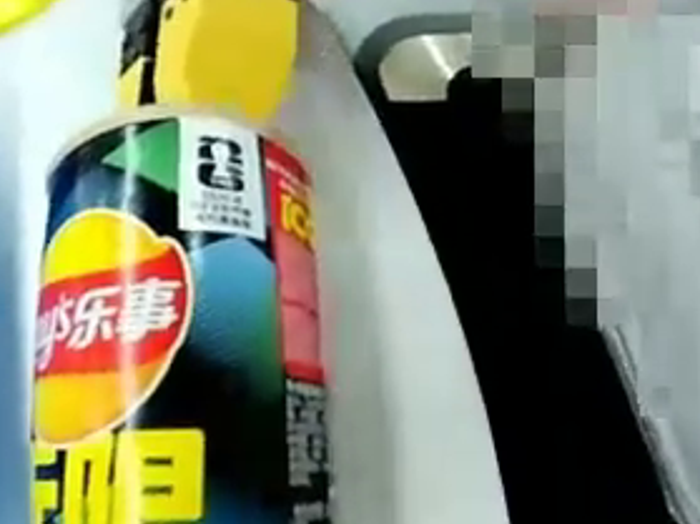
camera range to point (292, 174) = 10.9 cm
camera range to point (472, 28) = 35.4 cm
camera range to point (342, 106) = 19.1 cm
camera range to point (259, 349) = 8.6 cm
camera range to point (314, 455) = 8.9 cm
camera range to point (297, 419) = 8.7 cm
